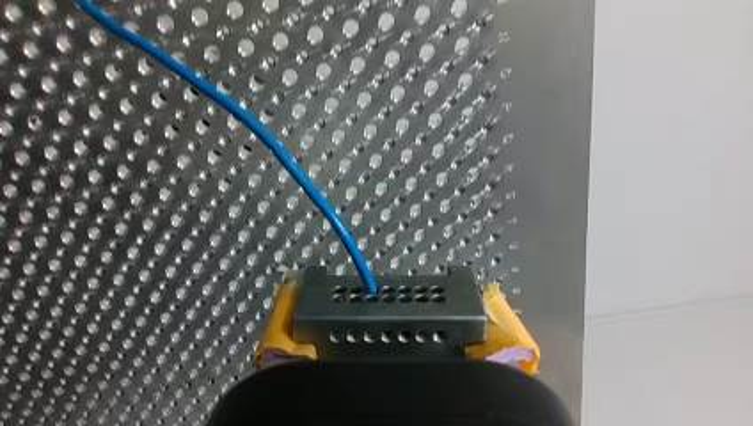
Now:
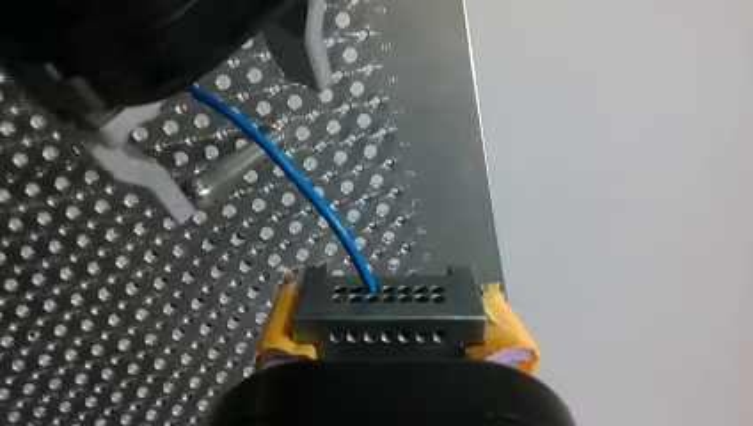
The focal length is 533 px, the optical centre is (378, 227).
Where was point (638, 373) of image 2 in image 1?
[722, 193]
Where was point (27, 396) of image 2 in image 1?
[36, 196]
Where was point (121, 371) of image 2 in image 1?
[140, 170]
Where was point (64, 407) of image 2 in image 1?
[79, 209]
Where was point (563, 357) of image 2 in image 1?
[643, 172]
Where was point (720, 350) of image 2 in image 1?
out of view
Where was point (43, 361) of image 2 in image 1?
[49, 155]
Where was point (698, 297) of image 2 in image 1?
out of view
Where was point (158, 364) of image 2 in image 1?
[181, 164]
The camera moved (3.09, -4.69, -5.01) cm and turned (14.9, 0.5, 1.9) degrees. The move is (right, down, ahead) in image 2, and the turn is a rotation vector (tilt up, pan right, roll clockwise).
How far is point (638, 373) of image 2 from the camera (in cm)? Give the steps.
Match in image 1: (722, 193)
Lens distortion: small
Without the rotation = (722, 193) rotated by (-14.9, -0.5, -1.9) degrees = (721, 321)
Parallax in x = 721 - 638 = 83 px
Pixels from centre = 721 - 378 = 343 px
Depth = (focal length * move right - pixels from centre * move ahead) / parallax = (533 * 3.09 - 343 * (-5.01)) / 83 = (1646.97 - (-1718.43)) / 83 = 3365.4 / 83 = 40.5 cm
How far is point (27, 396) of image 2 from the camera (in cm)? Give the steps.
Match in image 1: (36, 196)
Lens distortion: small
Without the rotation = (36, 196) rotated by (-14.9, -0.5, -1.9) degrees = (23, 348)
Parallax in y = 348 - 396 = -48 px
Pixels from centre = 348 - 227 = 121 px
Depth = (focal length * move down - pixels from centre * move ahead) / parallax = (533 * (-4.69) - 121 * (-5.01)) / (-48) = (-2499.77 - (-606.21)) / (-48) = -1893.56 / (-48) = 39.4 cm
